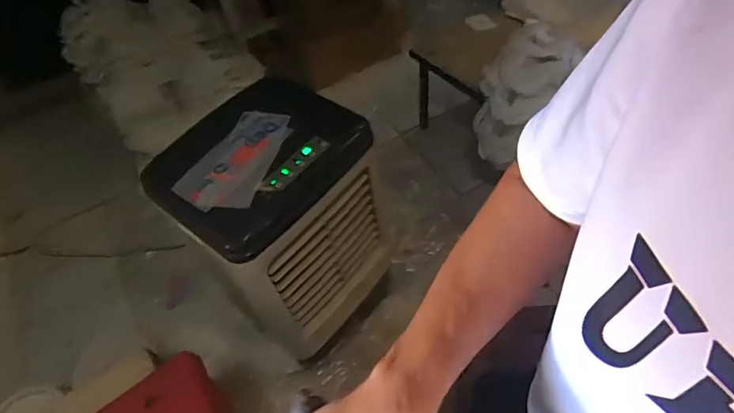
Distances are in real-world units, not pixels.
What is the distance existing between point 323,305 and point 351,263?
4.83 inches

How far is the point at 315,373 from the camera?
1315mm

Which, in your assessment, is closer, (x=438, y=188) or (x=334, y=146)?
(x=334, y=146)

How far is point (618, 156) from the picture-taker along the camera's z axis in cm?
27.5

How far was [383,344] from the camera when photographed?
1323mm

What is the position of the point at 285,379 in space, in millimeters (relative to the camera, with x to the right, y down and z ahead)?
(-221, 470, 1286)

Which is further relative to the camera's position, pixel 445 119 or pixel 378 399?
pixel 445 119

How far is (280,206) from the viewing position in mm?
847

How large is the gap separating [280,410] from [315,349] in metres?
0.174

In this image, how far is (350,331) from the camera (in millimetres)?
1312

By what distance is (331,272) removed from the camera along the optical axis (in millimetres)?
1106

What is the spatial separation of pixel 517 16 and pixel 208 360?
164.1cm

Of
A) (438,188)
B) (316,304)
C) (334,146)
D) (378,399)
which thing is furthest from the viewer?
(438,188)

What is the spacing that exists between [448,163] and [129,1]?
4.878 feet

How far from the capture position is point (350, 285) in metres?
1.220

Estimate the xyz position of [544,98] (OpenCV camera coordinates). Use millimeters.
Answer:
(452, -275, 1202)

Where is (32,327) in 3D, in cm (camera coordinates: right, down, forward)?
(-133.6, 48.6, 189.0)

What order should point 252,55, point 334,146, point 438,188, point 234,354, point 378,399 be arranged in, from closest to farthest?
1. point 378,399
2. point 334,146
3. point 234,354
4. point 438,188
5. point 252,55

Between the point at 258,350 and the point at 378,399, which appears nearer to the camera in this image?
the point at 378,399

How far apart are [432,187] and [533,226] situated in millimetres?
1338

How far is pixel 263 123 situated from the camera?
3.032ft

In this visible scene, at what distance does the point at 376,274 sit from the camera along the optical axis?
132.5 cm

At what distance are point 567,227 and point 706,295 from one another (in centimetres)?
17.5
